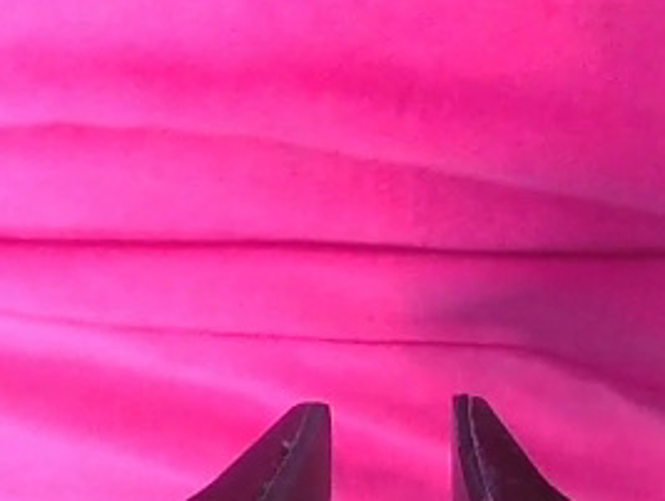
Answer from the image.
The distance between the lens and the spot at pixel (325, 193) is 6.3 in.
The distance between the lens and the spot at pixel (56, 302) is 7.9 in.
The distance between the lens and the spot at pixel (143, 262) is 7.4 in.
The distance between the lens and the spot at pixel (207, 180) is 6.7 in.
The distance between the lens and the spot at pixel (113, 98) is 6.6 in.
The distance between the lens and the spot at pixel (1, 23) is 6.6 in.
